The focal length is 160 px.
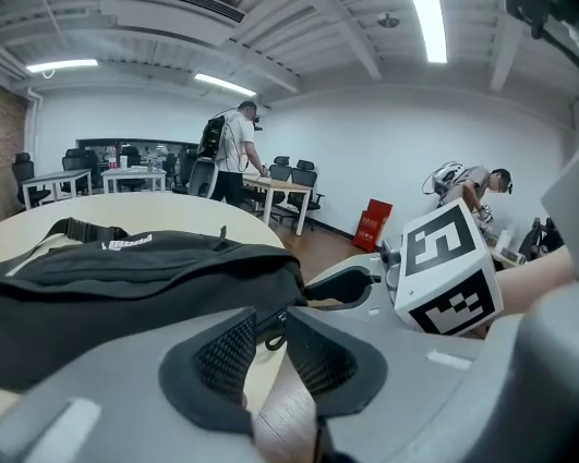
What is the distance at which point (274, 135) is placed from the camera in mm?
3750

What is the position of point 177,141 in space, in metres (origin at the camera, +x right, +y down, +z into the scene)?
(-2.709, -2.248, 3.175)

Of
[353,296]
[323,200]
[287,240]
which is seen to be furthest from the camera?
[323,200]

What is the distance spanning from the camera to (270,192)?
1841 mm

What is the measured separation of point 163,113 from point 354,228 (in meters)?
4.803

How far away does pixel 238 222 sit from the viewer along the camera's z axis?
483 mm

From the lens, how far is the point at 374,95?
213.5 centimetres

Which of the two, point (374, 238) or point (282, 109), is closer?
point (374, 238)

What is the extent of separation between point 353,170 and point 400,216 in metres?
1.082

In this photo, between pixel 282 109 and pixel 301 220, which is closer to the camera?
pixel 301 220

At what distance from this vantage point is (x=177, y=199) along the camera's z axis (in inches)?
24.02

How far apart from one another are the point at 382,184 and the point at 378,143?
0.676 meters

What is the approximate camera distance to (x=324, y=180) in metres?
3.110

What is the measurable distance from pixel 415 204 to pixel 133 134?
561.3cm

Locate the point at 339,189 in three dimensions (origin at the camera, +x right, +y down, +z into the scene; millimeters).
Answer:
(929, -776, 2948)

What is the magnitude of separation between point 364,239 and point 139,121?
5.171m

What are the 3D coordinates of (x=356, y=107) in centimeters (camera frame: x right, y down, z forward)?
(121.4, -215.2, 240.3)

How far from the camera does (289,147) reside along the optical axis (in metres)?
3.515

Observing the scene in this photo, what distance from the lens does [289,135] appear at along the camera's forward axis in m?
3.464

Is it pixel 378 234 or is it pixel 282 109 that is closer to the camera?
pixel 378 234

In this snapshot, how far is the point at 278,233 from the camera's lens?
256.5 centimetres

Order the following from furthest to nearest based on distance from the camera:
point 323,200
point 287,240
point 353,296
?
1. point 323,200
2. point 287,240
3. point 353,296

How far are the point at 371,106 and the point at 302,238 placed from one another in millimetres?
2501
